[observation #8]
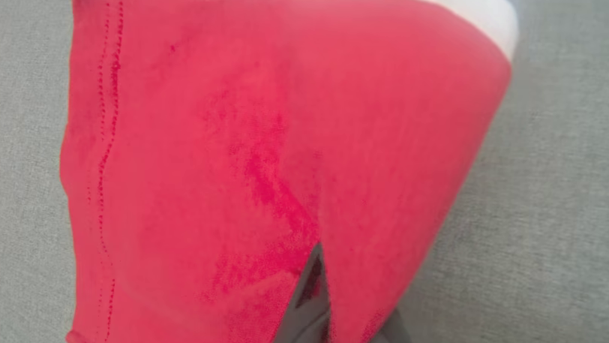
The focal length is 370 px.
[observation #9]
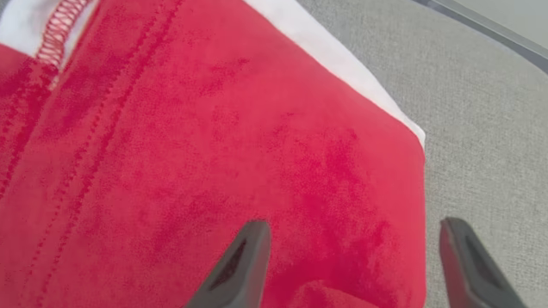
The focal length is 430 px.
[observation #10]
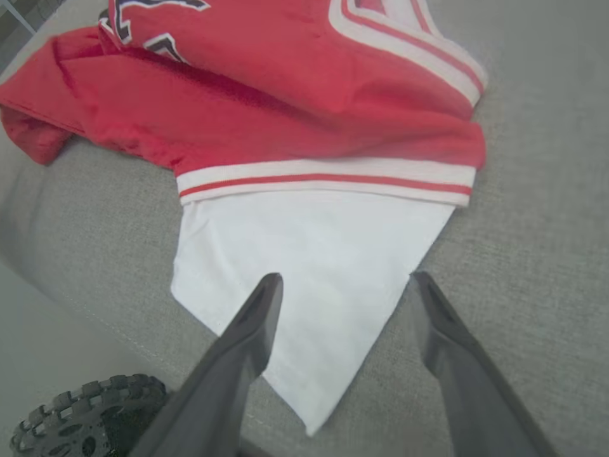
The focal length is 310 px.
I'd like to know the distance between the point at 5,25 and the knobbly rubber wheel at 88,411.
231cm
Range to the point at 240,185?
17cm
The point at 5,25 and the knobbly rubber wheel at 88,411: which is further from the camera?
The point at 5,25
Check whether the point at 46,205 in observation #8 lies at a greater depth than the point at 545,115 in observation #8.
Yes
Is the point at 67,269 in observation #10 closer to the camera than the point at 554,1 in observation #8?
No
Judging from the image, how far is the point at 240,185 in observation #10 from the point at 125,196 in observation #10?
10cm
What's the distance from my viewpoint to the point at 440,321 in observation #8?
13cm
